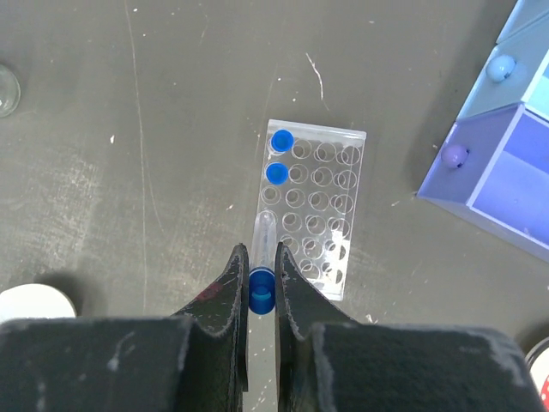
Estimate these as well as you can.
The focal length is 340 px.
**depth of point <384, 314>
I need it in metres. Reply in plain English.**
Point <384, 314> is at a depth of 0.305 metres.

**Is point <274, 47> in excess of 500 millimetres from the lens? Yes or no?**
No.

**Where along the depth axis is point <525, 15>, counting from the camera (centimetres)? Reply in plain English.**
Looking through the camera, point <525, 15> is about 26.7 centimetres away.

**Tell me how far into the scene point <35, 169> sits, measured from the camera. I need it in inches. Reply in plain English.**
The depth of point <35, 169> is 11.0 inches.

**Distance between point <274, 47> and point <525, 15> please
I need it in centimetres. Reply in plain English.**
The distance from point <274, 47> to point <525, 15> is 20.2 centimetres.

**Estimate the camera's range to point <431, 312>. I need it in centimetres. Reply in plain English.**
Point <431, 312> appears at a camera distance of 30.7 centimetres.

